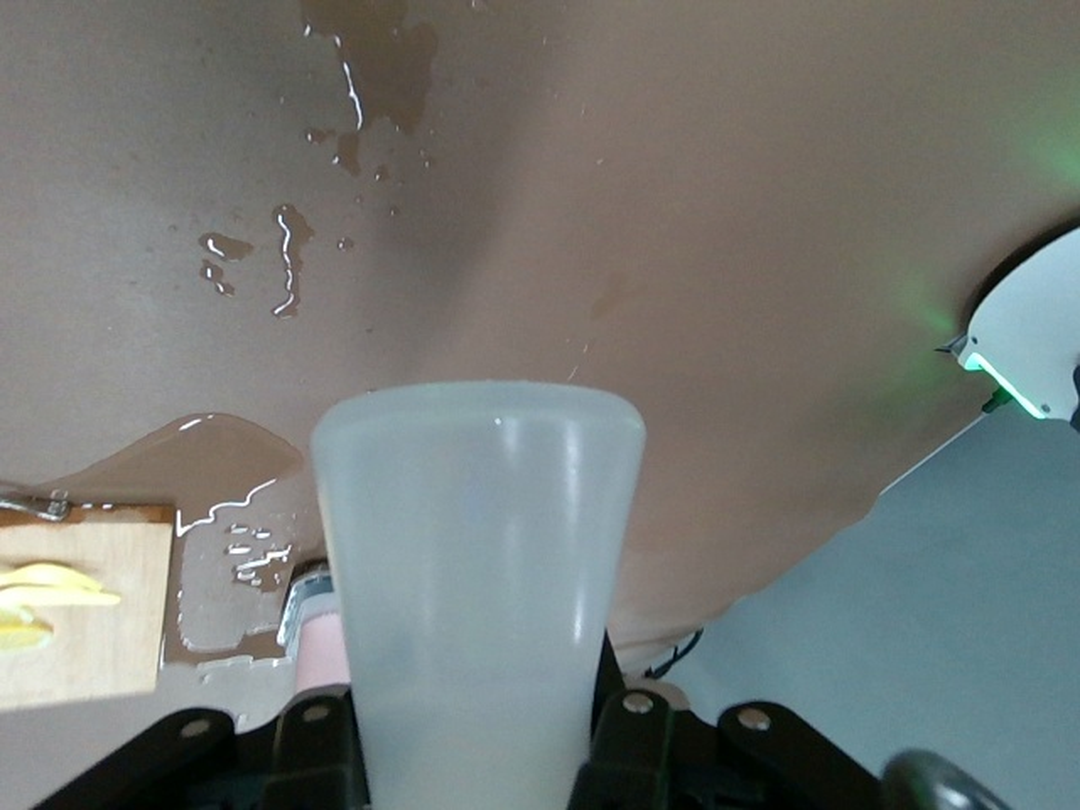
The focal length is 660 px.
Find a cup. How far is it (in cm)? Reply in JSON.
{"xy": [475, 498], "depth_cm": 11.1}
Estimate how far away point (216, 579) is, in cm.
56.7
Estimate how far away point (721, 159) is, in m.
0.363
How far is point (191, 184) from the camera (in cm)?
29.4
